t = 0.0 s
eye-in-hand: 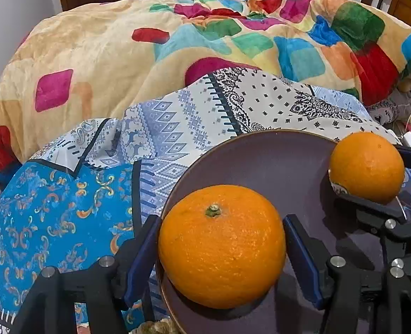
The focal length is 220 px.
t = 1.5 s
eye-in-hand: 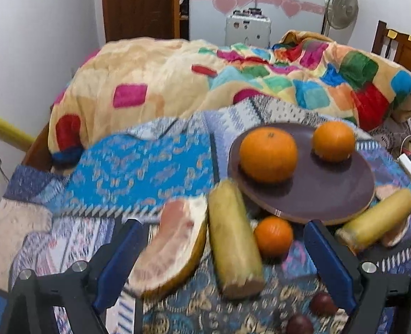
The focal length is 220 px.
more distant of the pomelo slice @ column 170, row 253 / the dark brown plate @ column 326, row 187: the dark brown plate
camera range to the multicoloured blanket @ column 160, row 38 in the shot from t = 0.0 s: 40 cm
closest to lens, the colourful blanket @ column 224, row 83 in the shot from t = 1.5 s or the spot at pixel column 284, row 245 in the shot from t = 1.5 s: the spot at pixel column 284, row 245 in the shot from t = 1.5 s
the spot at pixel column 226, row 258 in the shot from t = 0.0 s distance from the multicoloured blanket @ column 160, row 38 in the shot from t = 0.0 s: 46 cm
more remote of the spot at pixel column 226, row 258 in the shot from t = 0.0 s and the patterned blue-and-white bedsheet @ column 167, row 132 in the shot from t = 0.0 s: the patterned blue-and-white bedsheet @ column 167, row 132 in the shot from t = 0.0 s
